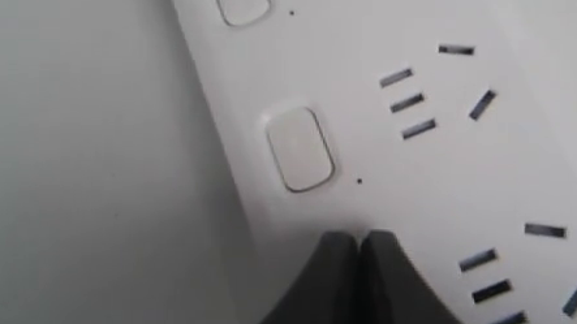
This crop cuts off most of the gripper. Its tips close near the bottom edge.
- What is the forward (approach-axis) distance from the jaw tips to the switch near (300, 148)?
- approx. 1.7 centimetres
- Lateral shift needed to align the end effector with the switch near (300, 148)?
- 1.1 centimetres left
